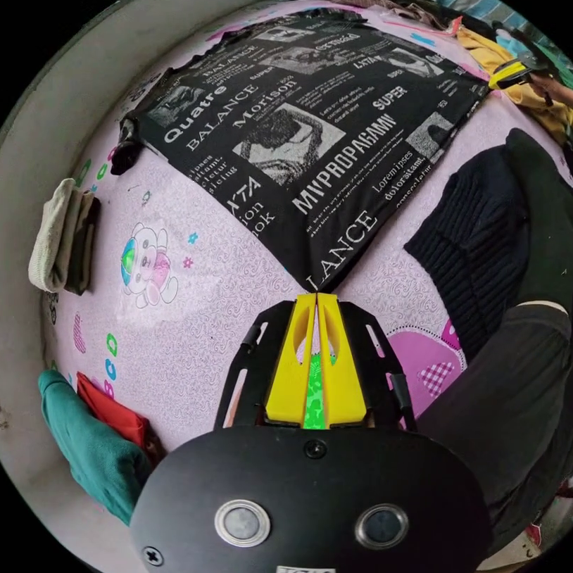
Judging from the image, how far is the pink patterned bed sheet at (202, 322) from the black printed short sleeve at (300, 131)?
Straight line: 27.1 cm.
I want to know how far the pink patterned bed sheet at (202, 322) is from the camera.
It's 23.2 cm away.
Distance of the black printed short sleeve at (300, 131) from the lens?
It's 21.3 cm away.
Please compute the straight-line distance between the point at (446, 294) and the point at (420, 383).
Roughly 10.4 cm in a straight line.
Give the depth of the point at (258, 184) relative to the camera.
22.0 cm.
